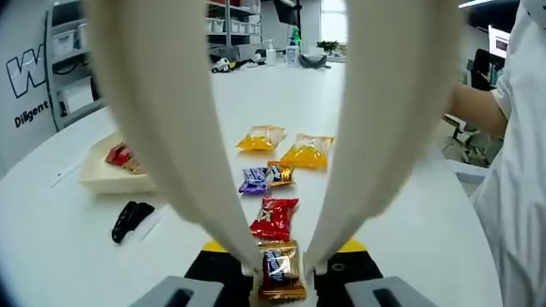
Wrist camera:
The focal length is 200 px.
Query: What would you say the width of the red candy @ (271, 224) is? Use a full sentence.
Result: The span of the red candy @ (271, 224) from edge to edge is 24 millimeters.
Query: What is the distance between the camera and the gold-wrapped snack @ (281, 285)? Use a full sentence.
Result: From where the picture was taken, the gold-wrapped snack @ (281, 285) is about 96 millimeters away.
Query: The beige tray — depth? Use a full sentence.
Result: The beige tray is at a depth of 142 millimeters.
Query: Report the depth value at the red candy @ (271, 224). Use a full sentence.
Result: The estimated depth of the red candy @ (271, 224) from the camera is 133 millimeters.
